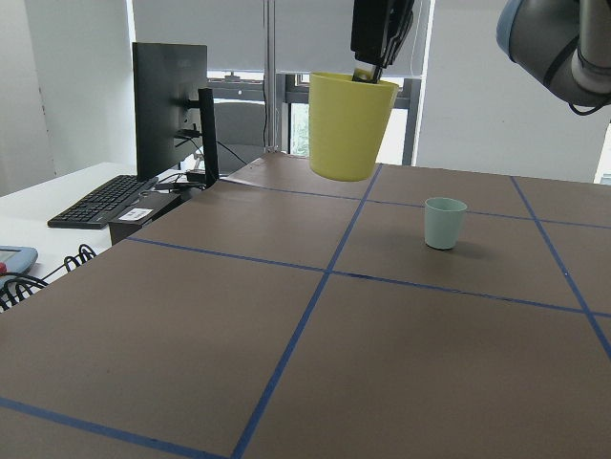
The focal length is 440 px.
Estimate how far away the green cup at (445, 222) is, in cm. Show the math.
Real size ~ 10.4 cm
Edges: (445, 198), (445, 249)
Size in the image = 249 - 198 = 51 px
Distance = focal length * real size / size in the image = 440 * 10.4 / 51 = 89.7 cm
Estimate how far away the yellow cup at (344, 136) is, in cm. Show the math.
Real size ~ 8.3 cm
Edges: (337, 180), (354, 82)
Size in the image = sqrt((354 - 337)**2 + (180 - 82)**2) = 99 px
Distance = focal length * real size / size in the image = 440 * 8.3 / 99 = 36.9 cm
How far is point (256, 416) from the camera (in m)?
0.456
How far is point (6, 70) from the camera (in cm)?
208.0
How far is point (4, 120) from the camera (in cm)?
217.1
